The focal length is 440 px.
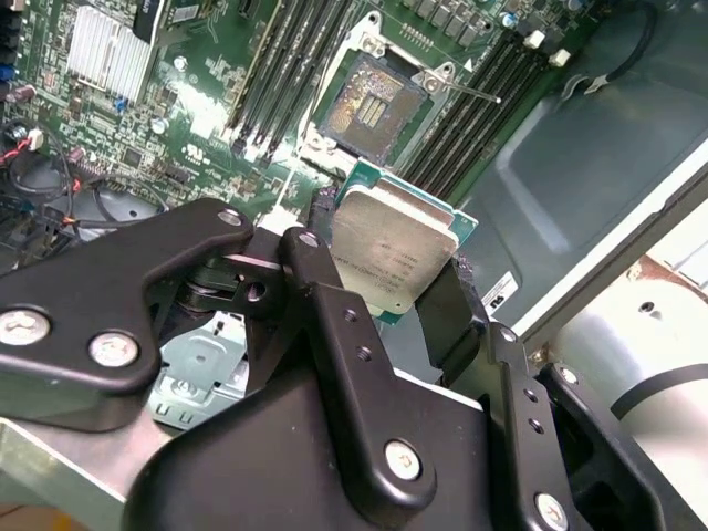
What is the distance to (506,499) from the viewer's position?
7.0 cm

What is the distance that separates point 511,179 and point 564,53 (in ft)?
0.256

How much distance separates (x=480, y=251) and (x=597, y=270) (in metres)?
0.098

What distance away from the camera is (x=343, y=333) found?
8.2 centimetres

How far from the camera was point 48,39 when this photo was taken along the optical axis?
0.268 m

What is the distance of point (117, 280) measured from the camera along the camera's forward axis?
0.073 m

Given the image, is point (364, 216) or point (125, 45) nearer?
point (364, 216)

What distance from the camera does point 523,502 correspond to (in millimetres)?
67

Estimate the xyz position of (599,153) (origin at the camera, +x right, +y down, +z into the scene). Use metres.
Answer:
(0.125, -0.055, 0.221)

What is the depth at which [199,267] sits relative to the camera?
98mm

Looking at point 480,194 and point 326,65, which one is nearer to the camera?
point 326,65

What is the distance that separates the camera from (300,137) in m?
0.301

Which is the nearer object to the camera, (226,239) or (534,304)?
(226,239)

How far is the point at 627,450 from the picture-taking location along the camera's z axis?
0.095m

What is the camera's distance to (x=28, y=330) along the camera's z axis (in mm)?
58

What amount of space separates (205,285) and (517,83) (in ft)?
0.841

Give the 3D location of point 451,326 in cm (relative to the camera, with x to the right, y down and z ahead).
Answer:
(3.1, 2.0, 13.6)

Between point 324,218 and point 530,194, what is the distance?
0.169 meters

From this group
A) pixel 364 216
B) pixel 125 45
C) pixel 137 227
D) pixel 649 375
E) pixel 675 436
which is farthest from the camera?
pixel 649 375

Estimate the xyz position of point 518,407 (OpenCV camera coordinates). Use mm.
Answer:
(34, 30, 90)

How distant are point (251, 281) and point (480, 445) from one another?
0.062m

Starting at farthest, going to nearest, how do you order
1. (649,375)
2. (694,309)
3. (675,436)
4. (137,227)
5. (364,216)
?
(694,309) > (649,375) > (675,436) > (364,216) > (137,227)

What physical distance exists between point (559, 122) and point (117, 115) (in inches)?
11.25
